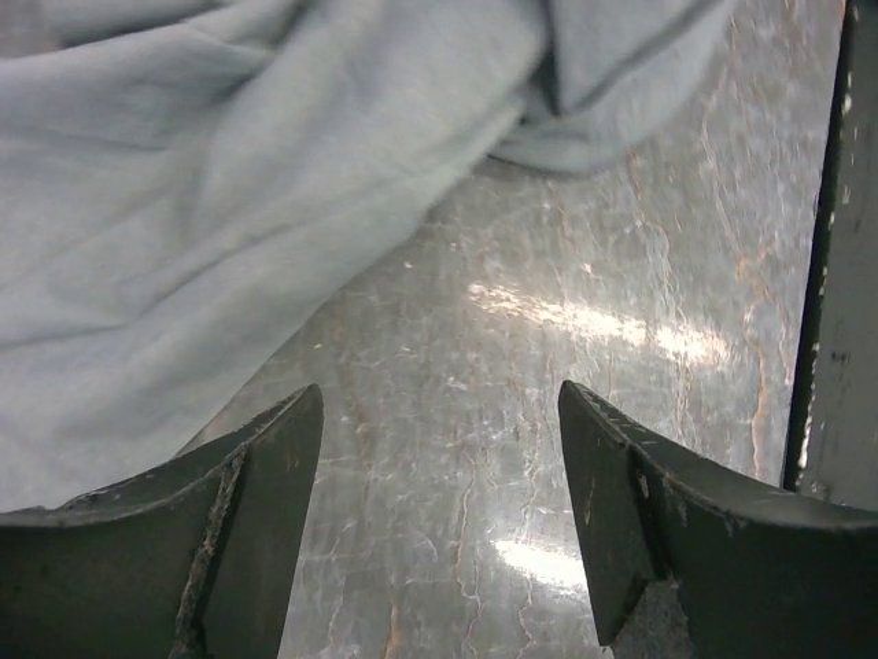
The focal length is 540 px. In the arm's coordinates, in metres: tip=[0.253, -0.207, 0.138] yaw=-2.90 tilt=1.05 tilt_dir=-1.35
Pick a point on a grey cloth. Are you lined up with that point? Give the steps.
Grey cloth: at (172, 157)
Going straight down, the gripper lands at: (438, 411)
Gap right in the image ≈ -0.142 m
Gap up in the image ≈ 0.134 m
Image right, in the arm's axes = (cos(yaw), sin(yaw)) = (cos(-2.90), sin(-2.90)) = (-0.971, -0.239)
Image up, in the arm's axes = (-sin(yaw), cos(yaw)) = (0.239, -0.971)
Move = gap right · image right + gap up · image up = -0.142 · (-0.971, -0.239) + 0.134 · (0.239, -0.971) = (0.170, -0.096) m
Target = tip + move = (0.253, -0.207) + (0.170, -0.096) = (0.423, -0.303) m
Length of the move = √(0.170² + (-0.096)²) = 0.195 m
Lined up (within 0.02 m)? 0.195 ≥ 0.02, so no
